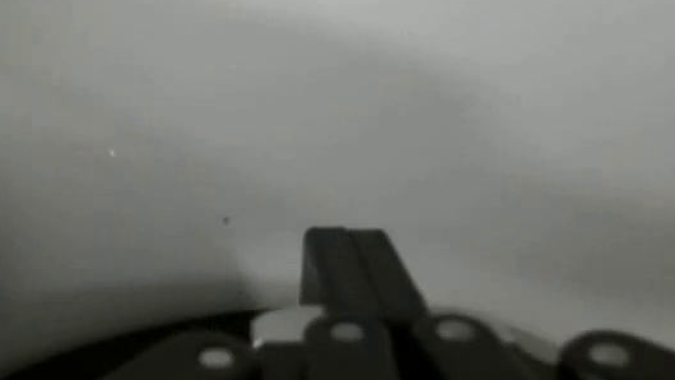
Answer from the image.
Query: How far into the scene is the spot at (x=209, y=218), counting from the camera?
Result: 0.226 m
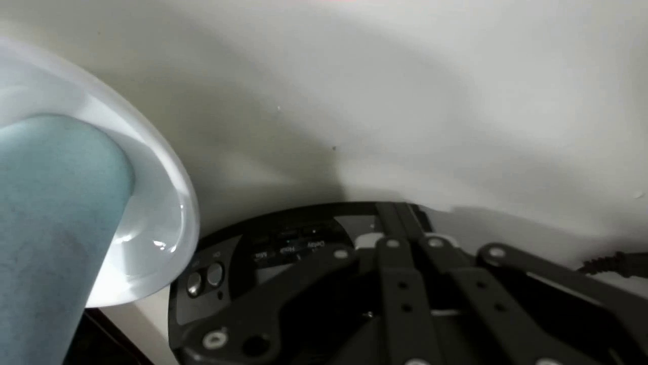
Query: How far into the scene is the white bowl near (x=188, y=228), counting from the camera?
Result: 0.162 m
